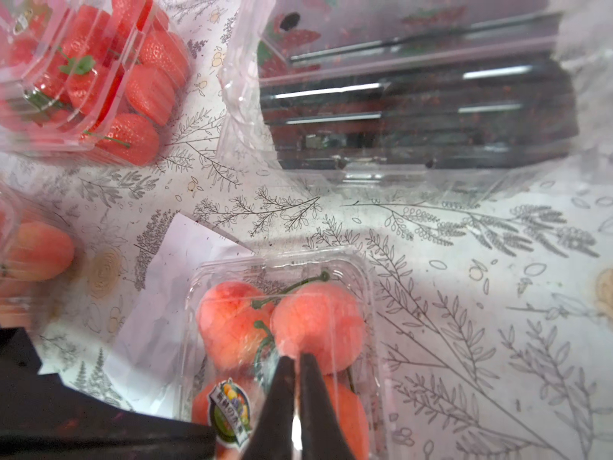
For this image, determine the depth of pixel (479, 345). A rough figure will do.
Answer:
~12 centimeters
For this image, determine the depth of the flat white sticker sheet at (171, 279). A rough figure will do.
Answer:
~18 centimeters
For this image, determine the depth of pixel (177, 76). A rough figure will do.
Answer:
~22 centimeters
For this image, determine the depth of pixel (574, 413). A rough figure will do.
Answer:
~11 centimeters
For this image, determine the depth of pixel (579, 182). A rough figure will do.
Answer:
~13 centimeters
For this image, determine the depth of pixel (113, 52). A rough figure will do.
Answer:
~19 centimeters
